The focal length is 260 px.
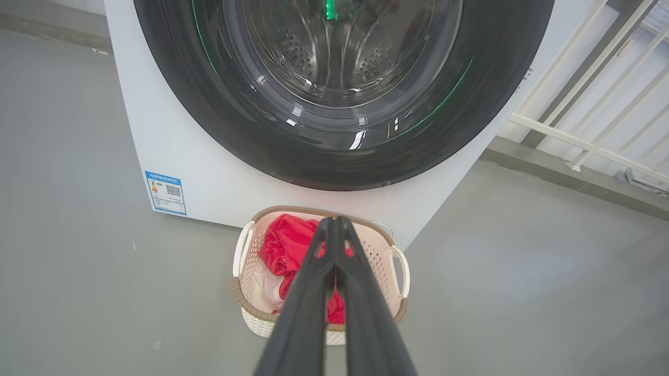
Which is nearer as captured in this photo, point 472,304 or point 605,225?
point 472,304

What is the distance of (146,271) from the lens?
18.45 inches

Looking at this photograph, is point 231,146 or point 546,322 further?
point 546,322

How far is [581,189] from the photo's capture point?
125.9 cm

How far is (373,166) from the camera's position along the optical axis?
1.326ft

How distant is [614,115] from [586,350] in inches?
48.88

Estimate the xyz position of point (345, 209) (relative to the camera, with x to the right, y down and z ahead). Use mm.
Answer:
(23, 57, 523)

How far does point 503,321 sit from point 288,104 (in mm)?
700

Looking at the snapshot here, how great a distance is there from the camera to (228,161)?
451 mm

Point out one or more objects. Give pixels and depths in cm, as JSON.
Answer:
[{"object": "basket", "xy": [389, 250], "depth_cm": 50.5}, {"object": "white railing", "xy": [601, 104], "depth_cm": 117.4}]

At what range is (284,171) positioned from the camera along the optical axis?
1.365 feet

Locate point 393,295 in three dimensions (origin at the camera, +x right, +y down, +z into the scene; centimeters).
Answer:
(10.4, 20.1, 44.3)

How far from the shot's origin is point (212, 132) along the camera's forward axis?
0.38m

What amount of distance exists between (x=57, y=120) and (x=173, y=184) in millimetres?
517

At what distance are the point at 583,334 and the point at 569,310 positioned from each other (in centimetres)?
6.7

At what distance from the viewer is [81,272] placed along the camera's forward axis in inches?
17.02

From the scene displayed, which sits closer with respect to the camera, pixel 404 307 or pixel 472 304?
pixel 404 307

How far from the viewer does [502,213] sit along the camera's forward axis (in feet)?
3.16
